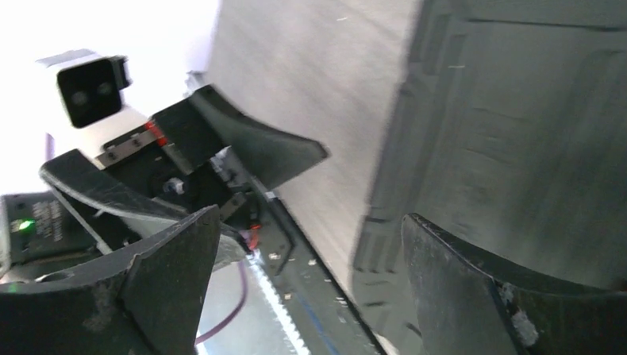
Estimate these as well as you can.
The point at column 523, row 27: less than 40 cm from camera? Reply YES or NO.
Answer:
YES.
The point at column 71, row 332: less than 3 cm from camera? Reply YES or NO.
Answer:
NO.
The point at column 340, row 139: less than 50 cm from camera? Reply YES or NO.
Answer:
YES.
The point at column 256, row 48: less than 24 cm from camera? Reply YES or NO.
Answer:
NO.
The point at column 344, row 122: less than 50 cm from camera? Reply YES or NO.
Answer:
YES.
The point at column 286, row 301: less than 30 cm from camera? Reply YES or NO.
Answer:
NO.
